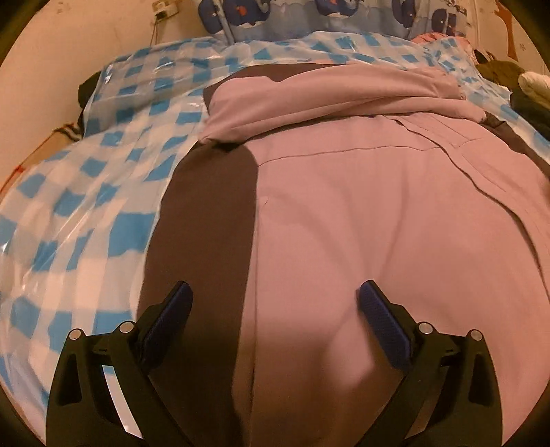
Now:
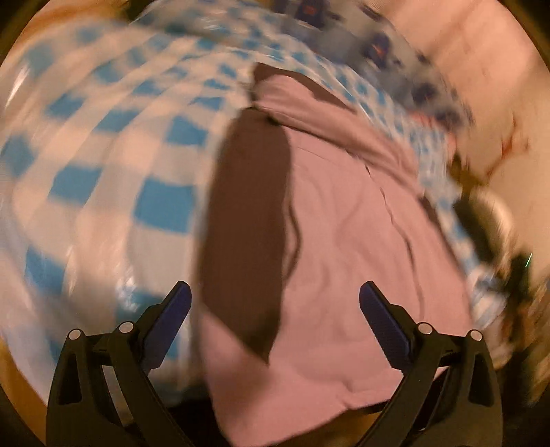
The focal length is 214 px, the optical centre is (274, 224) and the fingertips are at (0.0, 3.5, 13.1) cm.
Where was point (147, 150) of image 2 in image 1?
[95, 278]
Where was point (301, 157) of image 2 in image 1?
[272, 176]
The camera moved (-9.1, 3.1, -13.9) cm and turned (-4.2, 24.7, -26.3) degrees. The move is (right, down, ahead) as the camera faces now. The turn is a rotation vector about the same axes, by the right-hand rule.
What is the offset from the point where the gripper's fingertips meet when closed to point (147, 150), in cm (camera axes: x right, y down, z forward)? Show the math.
Match in image 1: (95, 278)
Lens distortion: too large to triangulate
Depth ≈ 20.4 cm
Right of the camera ≈ -14.6 cm
Down from the camera ≈ -8.4 cm
From the fingertips = (right, down, depth) - fingertips = (-14.6, -8.4, 20.4) - (0.0, 3.5, 13.1) = (-14.6, -11.9, 7.3) cm
Between the fingers? no
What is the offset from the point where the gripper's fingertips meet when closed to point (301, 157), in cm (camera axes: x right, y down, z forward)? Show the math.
Match in image 1: (272, 176)
Lens distortion: small
Corrected for the turn = (272, 176) rotated by (4.2, -24.7, 26.3) degrees = (205, 137)
Disparity in x = 205 - 301 = -96 px
Pixels from centre = 205 - 274 = -69 px
Depth = (focal length · move right - pixels from centre · move ahead) / disparity = (214 · (-9.1) - (-69) · (-13.9)) / (-96) = (-1947.4 - 959.1) / (-96) = -2906.5 / (-96) = 30.3 cm
Right of the camera ≈ 4.0 cm
Down from the camera ≈ -9.8 cm
From the fingertips = (right, down, depth) - fingertips = (4.0, -9.8, 30.3) - (0.0, 3.5, 13.1) = (4.0, -13.3, 17.2) cm
Between the fingers? no
